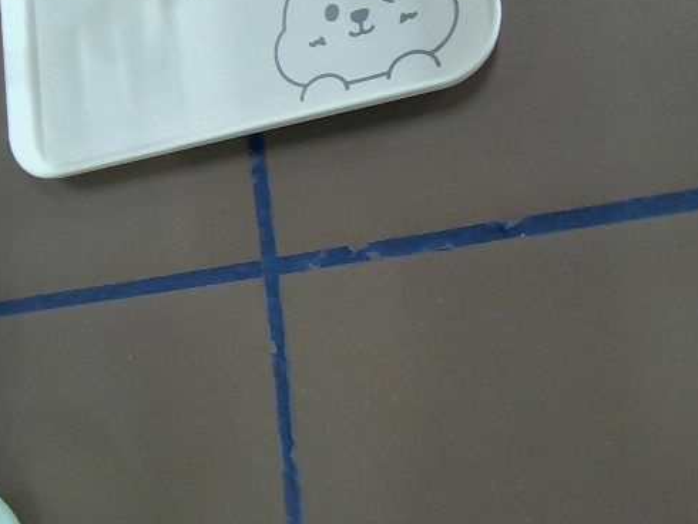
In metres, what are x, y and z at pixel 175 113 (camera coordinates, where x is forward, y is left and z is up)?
(0.394, 0.103, 0.088)

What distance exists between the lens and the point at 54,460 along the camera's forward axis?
41.6cm

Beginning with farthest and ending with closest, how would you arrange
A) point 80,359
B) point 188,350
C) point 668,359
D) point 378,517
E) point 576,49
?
point 80,359, point 188,350, point 378,517, point 576,49, point 668,359

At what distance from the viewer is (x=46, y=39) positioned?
432 millimetres

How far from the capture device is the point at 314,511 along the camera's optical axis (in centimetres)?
35.4

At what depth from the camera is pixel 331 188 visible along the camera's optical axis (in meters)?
0.360

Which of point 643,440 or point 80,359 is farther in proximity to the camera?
point 80,359

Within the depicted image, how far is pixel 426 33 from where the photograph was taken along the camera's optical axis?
0.343 metres

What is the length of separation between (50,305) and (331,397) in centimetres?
19.9

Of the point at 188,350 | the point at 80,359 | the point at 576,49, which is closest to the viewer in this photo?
the point at 576,49

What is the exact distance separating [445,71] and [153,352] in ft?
0.761

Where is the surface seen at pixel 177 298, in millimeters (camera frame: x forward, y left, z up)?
(391, 101, -22)

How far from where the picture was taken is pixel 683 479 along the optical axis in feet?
0.963

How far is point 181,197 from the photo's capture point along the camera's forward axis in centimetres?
39.3

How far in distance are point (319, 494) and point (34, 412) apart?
201mm

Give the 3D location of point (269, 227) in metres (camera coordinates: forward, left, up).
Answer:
(0.371, 0.044, 0.020)

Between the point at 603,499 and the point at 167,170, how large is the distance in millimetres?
296

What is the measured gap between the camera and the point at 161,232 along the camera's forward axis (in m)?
0.396

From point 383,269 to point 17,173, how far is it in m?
0.261

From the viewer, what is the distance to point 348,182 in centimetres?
35.6

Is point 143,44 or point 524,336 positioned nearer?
point 524,336

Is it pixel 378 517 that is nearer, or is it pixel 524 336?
pixel 524 336

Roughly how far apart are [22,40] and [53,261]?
0.146m
